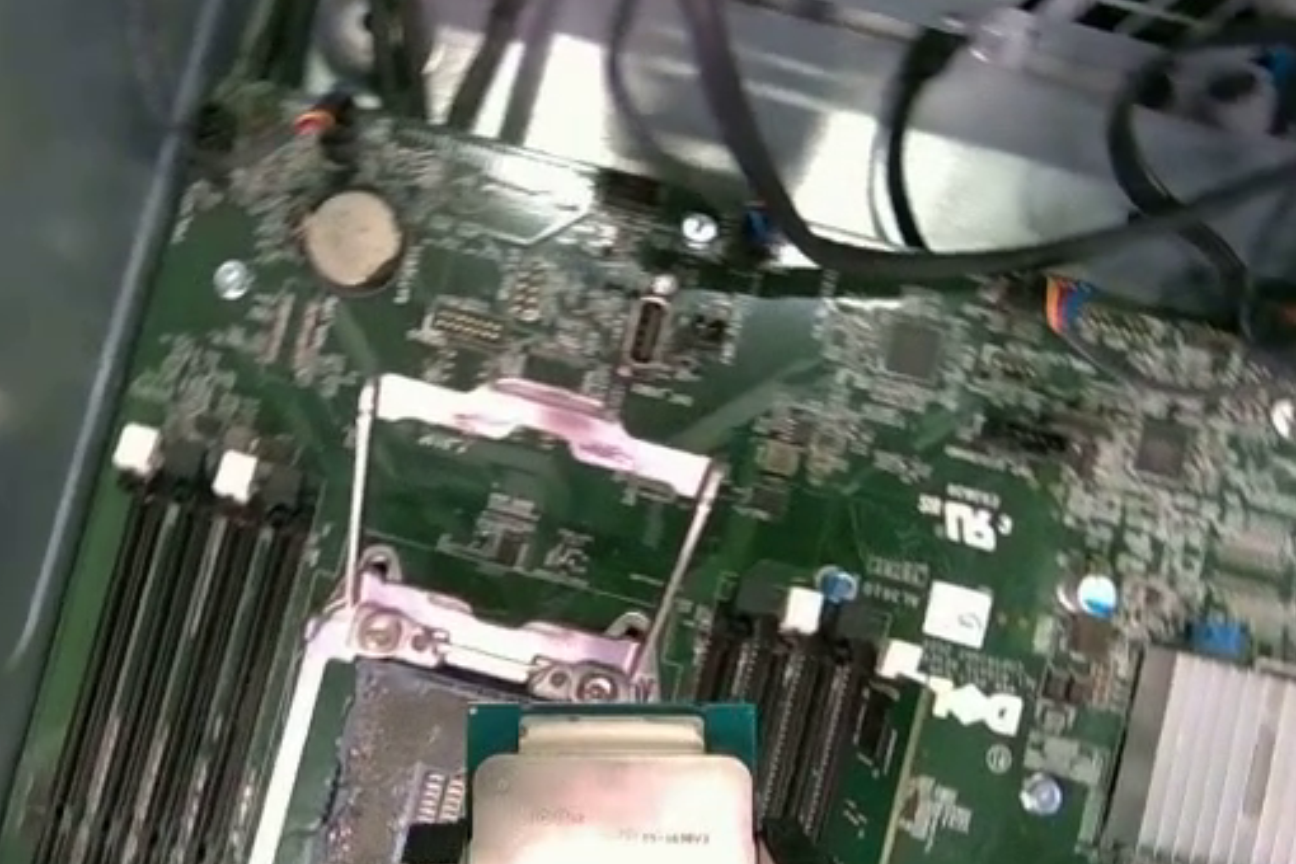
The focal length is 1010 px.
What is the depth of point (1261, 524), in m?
0.217
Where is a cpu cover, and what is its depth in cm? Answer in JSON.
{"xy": [540, 415], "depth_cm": 21.3}
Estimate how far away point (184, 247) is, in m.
0.218
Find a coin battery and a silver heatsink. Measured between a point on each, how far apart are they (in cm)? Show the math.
Coin battery: at (351, 240), depth ≈ 21.2 cm
Silver heatsink: at (1246, 758), depth ≈ 20.4 cm
Difference across the image ≈ 21.3 cm
Depth difference = 21.2 - 20.4 = 0.8 cm
Total distance = √(difference across the image² + depth difference²) = √(21.3² + 0.8²) = 21.3 cm
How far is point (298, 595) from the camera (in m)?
0.212
